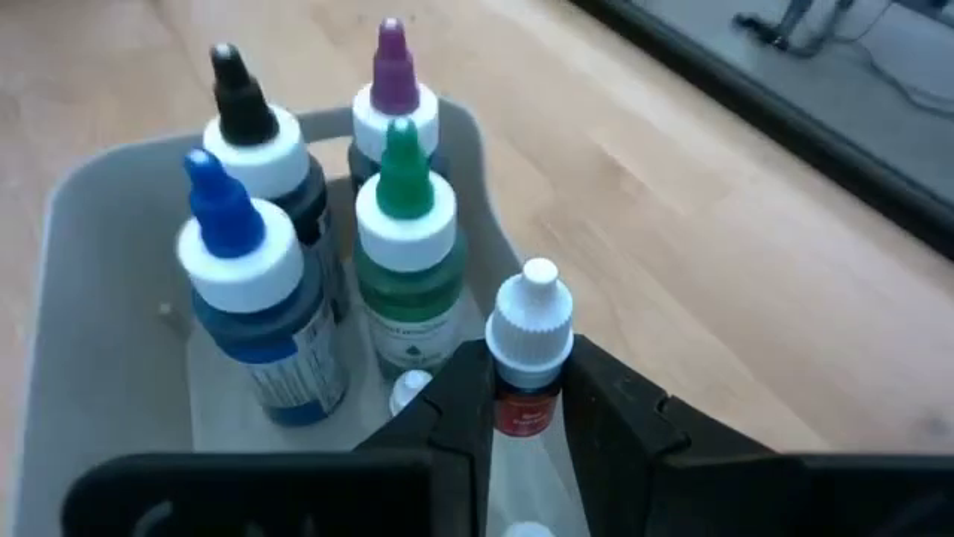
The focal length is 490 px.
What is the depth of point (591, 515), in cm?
8.4
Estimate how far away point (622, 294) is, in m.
0.241
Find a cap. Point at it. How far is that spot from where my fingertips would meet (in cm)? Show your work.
Where the fingertips would meet: at (526, 353), depth ≈ 10.9 cm
Cap: at (528, 330), depth ≈ 8.7 cm
Forward = object depth - fingertip depth = 8.7 - 10.9 = -2.2 cm
Right of the fingertips ≈ -0.2 cm
Down from the fingertips ≈ -0.8 cm
Total distance = sqrt(forward^2 + right^2 + down^2) = sqrt((-2.2)^2 + (-0.2)^2 + (-0.8)^2) = 2.3 cm
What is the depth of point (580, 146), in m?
0.305
